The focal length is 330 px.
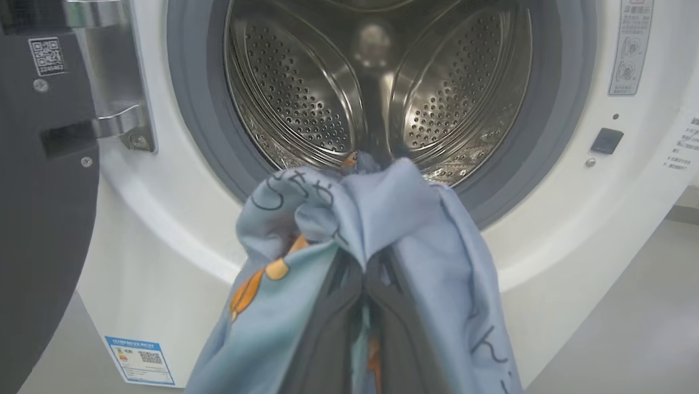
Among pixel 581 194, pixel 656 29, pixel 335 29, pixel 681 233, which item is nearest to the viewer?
pixel 656 29

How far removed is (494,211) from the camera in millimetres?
297

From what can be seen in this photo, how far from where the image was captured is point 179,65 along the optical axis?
0.776 ft

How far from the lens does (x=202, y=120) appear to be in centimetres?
25.9

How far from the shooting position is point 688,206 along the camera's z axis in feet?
3.258

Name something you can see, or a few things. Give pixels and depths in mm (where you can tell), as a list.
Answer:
- steel perforated drum (293,83): 489 mm
- grey rubber gasket (200,117): 258 mm
- small blue label sticker (140,359): 416 mm
- large round glossy black door (7,217)
- metal hinge (110,57): 220 mm

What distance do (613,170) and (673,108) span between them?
0.066 metres

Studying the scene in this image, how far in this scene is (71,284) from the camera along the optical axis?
9.44 inches

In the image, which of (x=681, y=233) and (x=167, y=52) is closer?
(x=167, y=52)

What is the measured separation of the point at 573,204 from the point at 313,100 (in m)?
0.385

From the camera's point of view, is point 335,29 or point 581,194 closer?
point 581,194

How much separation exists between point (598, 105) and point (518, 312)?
231 millimetres

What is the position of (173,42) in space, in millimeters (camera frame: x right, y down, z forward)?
(-123, -108, 228)

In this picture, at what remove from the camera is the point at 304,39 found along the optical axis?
0.462 m

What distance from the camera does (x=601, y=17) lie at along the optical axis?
8.10 inches

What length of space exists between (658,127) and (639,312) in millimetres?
674

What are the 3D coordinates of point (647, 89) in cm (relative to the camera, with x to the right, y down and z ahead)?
(23.5, -8.4, 22.8)

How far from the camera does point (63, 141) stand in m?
0.202
